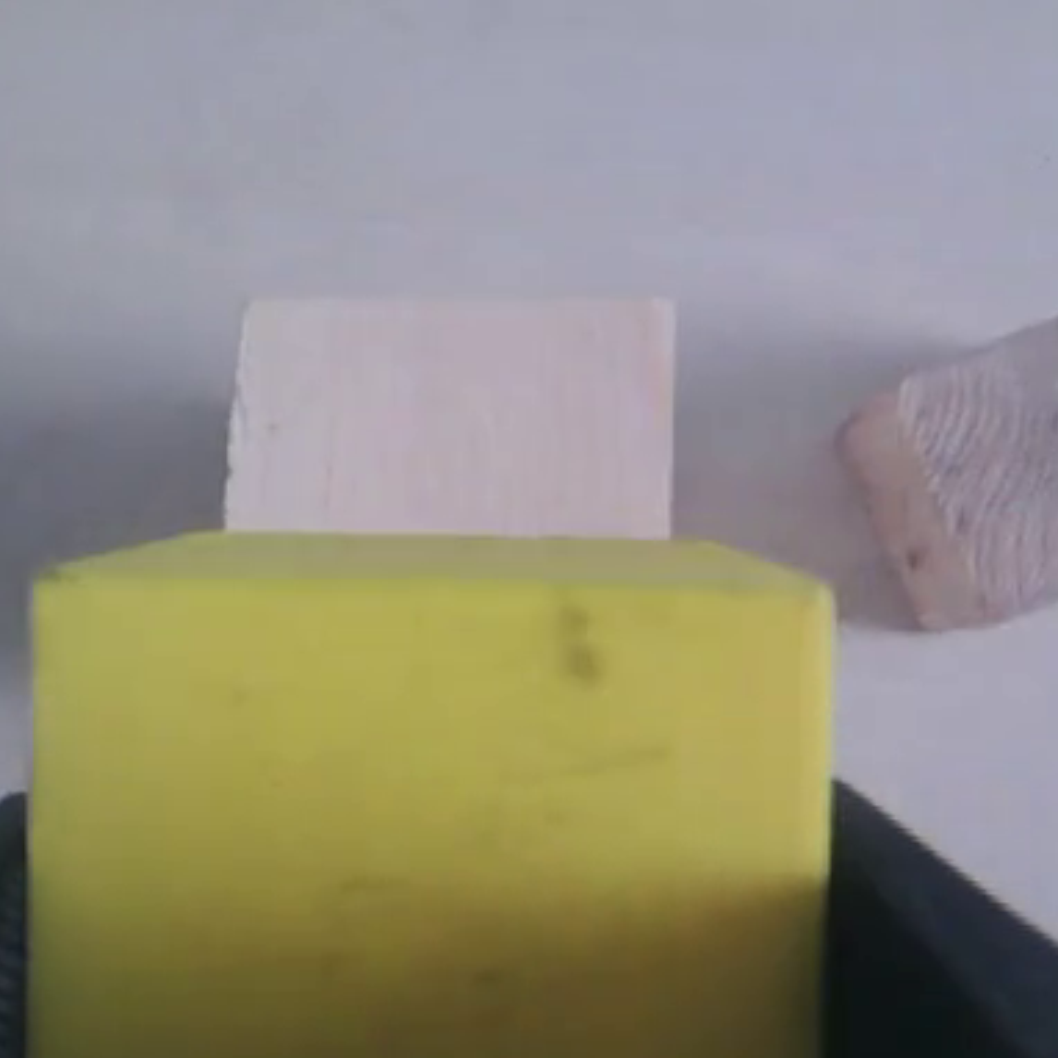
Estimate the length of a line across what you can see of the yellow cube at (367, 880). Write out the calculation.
Actual size ≈ 5.4 cm
Edges: (31, 880), (823, 880)
Size in the image = 823 - 31 = 792 px
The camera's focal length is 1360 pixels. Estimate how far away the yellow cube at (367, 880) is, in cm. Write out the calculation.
Depth = focal length * actual size / size in the image = 1360 * 5.4 / 792 = 9.3 cm
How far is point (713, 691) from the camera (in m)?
0.092
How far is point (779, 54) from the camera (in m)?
0.327
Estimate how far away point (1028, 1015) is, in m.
0.075
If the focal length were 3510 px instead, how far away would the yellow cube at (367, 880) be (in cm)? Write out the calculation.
Depth = focal length * actual size / size in the image = 3510 * 5.4 / 792 = 23.9 cm
